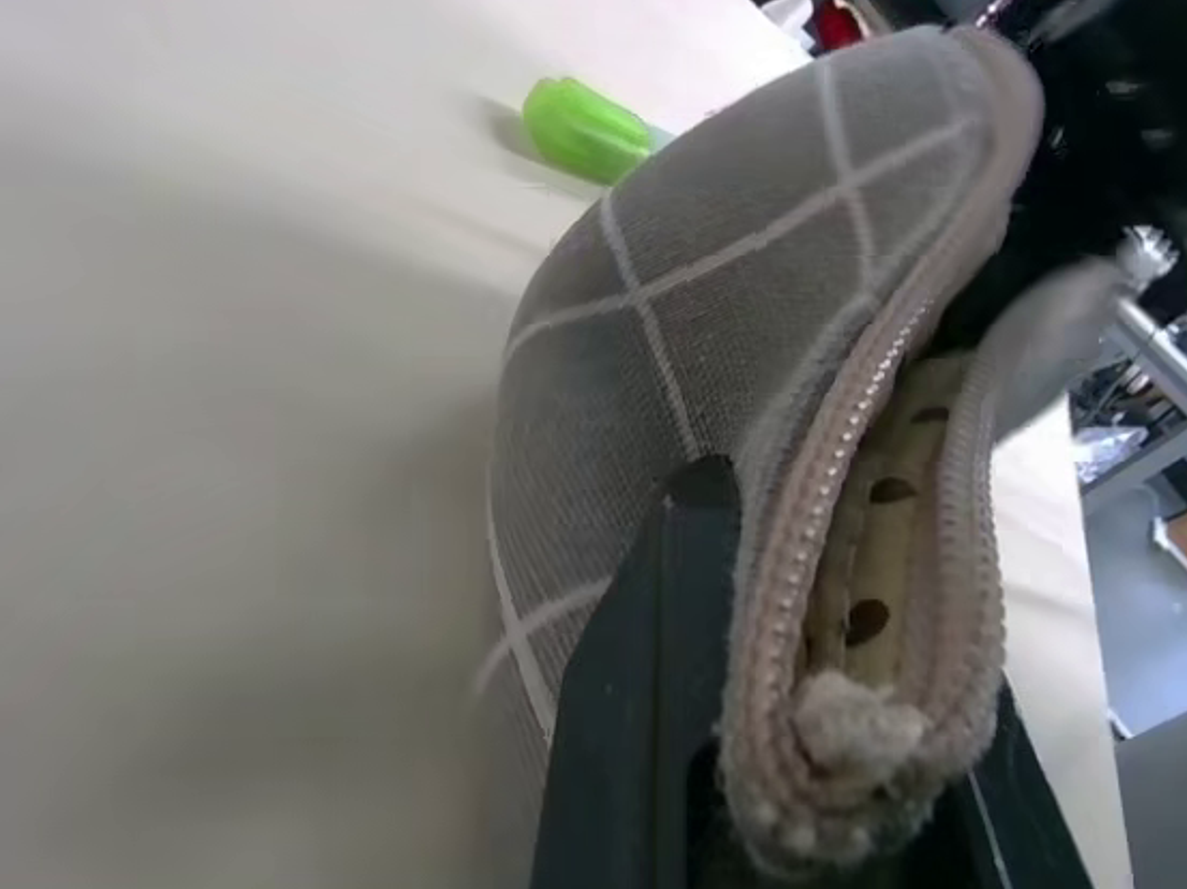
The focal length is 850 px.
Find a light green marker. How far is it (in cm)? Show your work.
Position in the image: (587, 123)
Edge pixels: (565, 169), (607, 97)
Apparent size = sqrt((607 - 565)^2 + (169 - 97)^2) = 83 px
Real size: about 2.7 cm
Depth = focal length * real size / apparent size = 850 * 2.7 / 83 = 27.7 cm
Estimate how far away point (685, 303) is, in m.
0.107
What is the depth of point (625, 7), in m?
0.422
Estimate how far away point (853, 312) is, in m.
0.092
